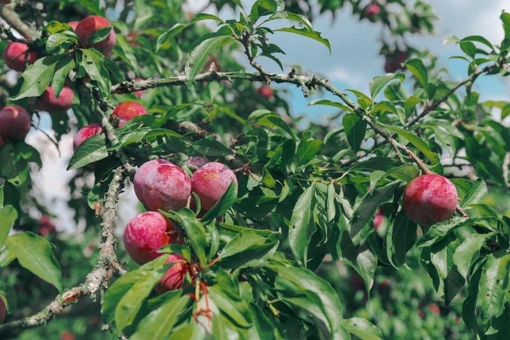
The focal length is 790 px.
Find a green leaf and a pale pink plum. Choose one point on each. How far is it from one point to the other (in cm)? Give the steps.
Green leaf: at (302, 224), depth ~ 69.2 cm
Pale pink plum: at (162, 187), depth ~ 67.4 cm
Offset in the image plane ~ 12.5 cm
Depth offset = 69.2 - 67.4 = 1.8 cm
Total distance = sqrt(offset in the image plane**2 + depth offset**2) = sqrt(12.5**2 + 1.8**2) = 12.6 cm
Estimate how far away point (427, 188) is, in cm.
67.5
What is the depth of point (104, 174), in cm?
76.4
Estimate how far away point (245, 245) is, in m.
0.61
